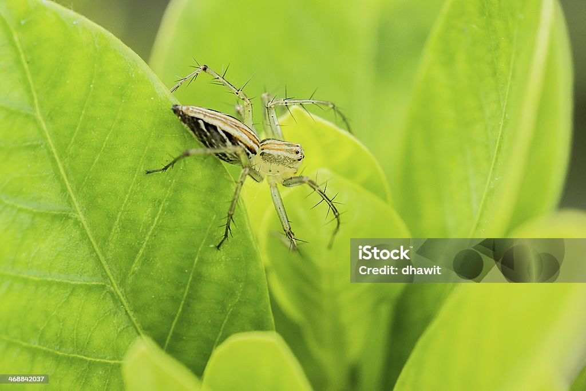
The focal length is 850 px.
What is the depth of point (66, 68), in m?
0.046
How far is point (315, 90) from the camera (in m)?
0.069
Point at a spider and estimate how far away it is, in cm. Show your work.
Location: (250, 148)
Edge pixels: (178, 81), (338, 227)
Apparent size = √((338 − 178)² + (227 − 81)²) = 217 px
Real size ≈ 1.7 cm
Depth = focal length × real size / apparent size = 850 × 1.7 / 217 = 6.7 cm
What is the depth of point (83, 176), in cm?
4.7
